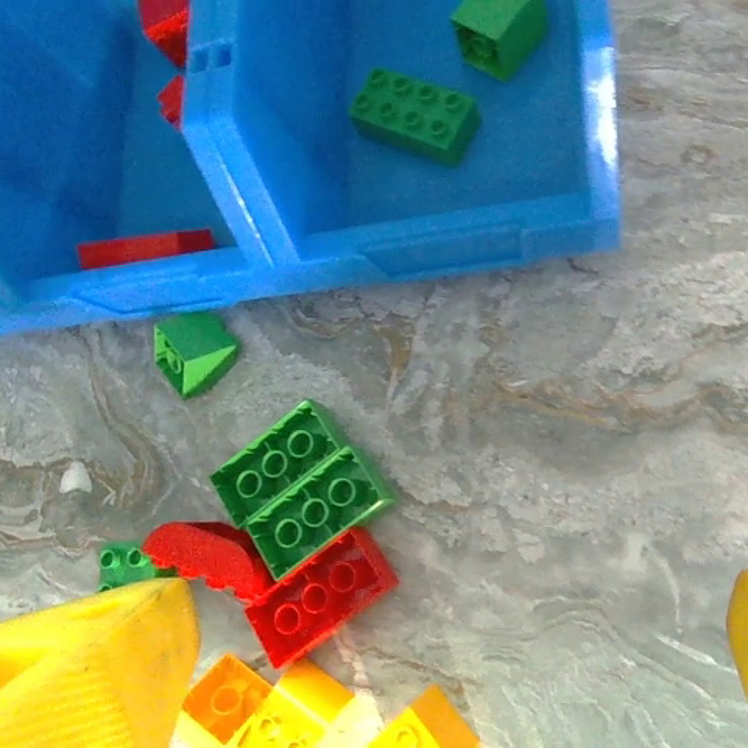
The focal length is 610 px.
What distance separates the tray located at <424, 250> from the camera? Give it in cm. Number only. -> 27.2
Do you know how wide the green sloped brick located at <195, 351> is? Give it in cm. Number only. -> 4.5
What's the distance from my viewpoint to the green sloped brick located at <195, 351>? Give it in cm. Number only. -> 31.0
